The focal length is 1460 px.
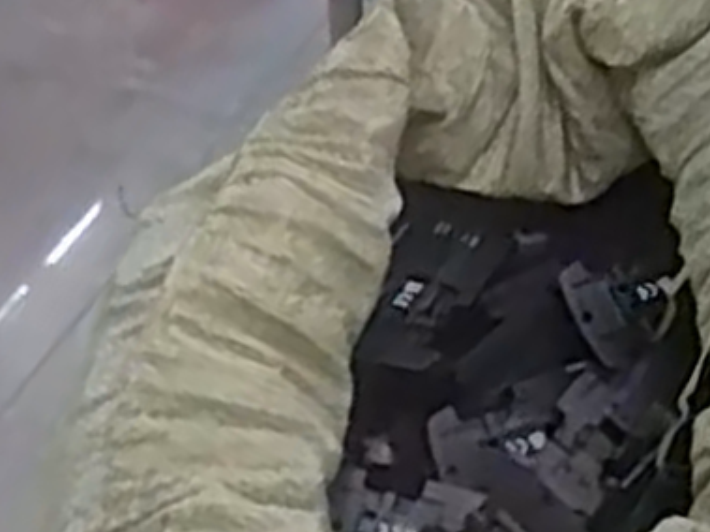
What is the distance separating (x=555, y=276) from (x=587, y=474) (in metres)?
0.08

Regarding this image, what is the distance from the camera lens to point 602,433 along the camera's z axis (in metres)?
0.56

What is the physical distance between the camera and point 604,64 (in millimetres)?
579

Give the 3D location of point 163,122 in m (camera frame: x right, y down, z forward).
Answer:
(-0.203, -0.154, 1.587)

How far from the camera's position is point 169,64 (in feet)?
5.43

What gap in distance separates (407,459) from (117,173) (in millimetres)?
1055

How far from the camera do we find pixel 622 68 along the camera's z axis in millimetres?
585

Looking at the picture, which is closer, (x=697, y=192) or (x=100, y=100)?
(x=697, y=192)

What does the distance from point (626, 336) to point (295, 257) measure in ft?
0.45

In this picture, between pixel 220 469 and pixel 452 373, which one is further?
pixel 452 373

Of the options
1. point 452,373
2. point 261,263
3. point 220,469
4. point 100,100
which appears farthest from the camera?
point 100,100

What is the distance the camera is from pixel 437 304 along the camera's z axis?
0.58 meters

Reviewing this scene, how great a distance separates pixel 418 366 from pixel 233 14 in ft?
4.06

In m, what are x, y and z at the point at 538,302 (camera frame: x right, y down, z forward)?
(0.074, 0.015, 0.587)

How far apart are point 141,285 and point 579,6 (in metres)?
0.20

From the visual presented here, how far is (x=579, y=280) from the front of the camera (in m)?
0.58

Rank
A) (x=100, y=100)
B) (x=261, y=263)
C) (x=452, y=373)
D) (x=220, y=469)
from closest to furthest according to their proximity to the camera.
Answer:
(x=220, y=469)
(x=261, y=263)
(x=452, y=373)
(x=100, y=100)

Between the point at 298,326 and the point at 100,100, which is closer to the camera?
the point at 298,326

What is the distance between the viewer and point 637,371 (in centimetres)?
57.2

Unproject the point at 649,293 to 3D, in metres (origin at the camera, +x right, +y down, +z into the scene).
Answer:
(0.115, 0.011, 0.568)

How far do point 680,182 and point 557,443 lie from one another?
0.363ft

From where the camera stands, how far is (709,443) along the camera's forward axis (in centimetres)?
45.5

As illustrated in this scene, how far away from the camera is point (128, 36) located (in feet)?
5.62
